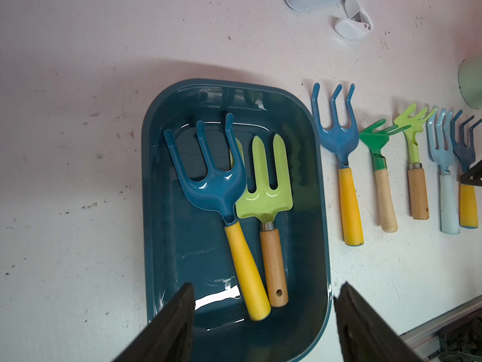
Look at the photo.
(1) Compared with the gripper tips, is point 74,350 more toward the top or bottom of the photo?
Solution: Bottom
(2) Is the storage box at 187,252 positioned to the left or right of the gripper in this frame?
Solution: Left
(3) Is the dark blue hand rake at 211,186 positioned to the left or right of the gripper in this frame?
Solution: Left
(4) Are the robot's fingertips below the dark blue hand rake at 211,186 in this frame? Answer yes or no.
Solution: Yes
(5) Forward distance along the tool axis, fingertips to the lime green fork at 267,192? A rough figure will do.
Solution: 6 in
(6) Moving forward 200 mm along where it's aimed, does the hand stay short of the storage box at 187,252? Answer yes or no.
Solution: No
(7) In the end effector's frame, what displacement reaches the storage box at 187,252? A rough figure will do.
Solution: Left by 3 in, down by 3 in, forward by 4 in
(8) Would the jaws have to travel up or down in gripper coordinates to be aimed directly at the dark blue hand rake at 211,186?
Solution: Down
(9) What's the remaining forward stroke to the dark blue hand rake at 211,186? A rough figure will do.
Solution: 5 in
